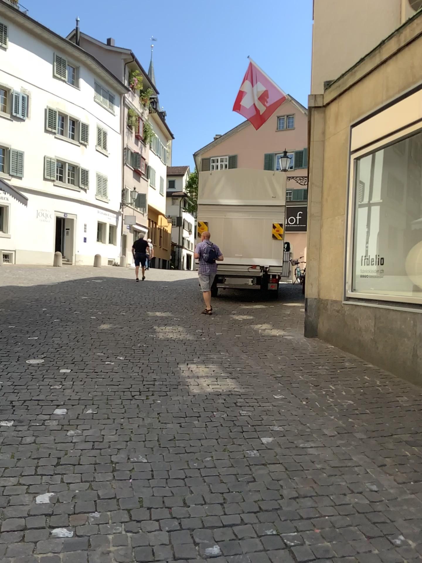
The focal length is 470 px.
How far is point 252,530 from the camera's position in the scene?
7.69 feet

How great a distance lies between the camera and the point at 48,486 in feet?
8.63

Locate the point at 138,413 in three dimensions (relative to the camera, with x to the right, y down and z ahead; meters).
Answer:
(-0.60, 1.09, 3.82)

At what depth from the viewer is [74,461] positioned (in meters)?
2.94

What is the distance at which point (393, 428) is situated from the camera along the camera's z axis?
3.71 metres

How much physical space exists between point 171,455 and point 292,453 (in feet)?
2.76

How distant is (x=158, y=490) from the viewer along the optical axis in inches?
105

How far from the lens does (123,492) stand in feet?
8.59

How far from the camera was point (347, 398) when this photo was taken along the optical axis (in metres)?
4.41

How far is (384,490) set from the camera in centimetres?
281

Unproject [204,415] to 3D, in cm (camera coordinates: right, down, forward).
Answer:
(-6, 112, 385)

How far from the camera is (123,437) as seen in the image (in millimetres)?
3342

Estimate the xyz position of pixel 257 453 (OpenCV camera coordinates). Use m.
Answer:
(0.31, 1.19, 3.22)

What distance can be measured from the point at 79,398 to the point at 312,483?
7.15 feet

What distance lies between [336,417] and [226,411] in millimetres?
922
